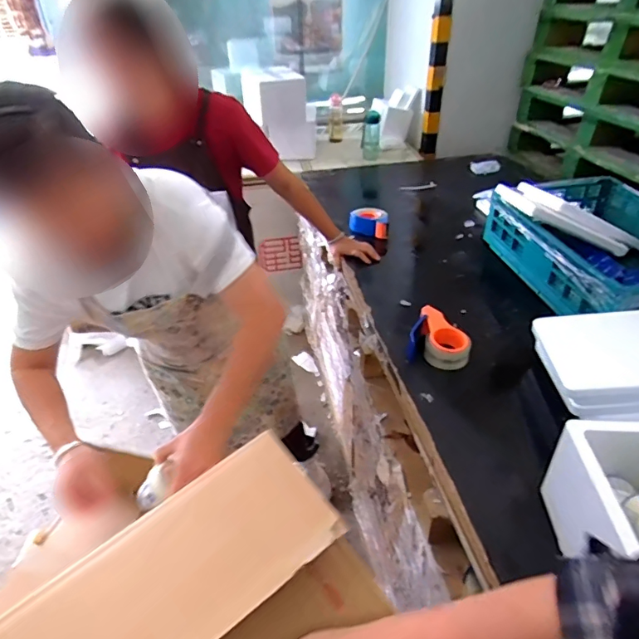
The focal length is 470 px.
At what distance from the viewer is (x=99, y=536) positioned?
906 mm

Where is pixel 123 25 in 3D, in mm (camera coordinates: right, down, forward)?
(-457, -685, 1097)

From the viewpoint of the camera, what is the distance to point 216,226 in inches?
31.98

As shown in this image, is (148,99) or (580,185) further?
(580,185)

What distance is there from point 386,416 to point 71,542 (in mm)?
682

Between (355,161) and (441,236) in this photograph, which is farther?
(355,161)

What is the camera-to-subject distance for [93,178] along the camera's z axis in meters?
0.651

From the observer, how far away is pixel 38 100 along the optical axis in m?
0.610

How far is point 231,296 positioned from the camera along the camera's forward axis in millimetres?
886

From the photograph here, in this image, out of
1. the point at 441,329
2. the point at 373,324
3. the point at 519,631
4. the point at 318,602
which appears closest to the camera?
the point at 519,631

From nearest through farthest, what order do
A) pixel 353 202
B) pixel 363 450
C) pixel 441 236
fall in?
pixel 363 450, pixel 441 236, pixel 353 202

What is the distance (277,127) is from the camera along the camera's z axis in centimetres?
208.5

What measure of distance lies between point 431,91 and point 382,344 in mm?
1566

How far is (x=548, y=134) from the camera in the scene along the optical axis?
6.736ft

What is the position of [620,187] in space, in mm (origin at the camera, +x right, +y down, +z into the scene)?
(892, -392, 1397)

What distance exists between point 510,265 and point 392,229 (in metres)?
0.873

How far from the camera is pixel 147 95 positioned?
1.177 metres

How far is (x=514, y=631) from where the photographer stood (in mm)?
352

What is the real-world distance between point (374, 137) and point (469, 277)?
1.150 m

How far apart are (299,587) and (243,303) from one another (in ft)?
1.790

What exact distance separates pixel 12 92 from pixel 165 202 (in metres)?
0.251

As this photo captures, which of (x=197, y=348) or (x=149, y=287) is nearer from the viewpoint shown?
(x=149, y=287)

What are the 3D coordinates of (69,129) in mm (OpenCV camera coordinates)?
(-345, -261, 649)
